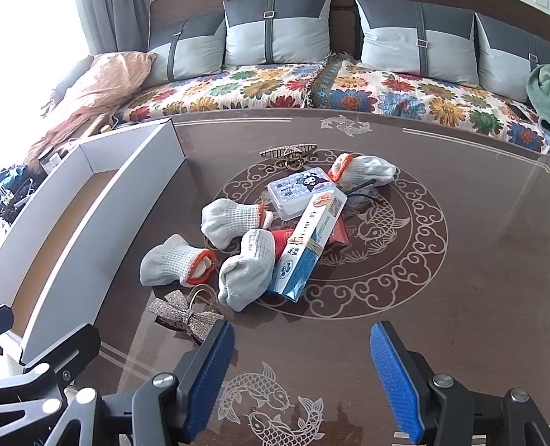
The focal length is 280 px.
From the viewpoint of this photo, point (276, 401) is 0.241 m away.
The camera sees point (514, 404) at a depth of 0.048 m.
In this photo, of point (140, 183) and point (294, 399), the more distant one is point (140, 183).
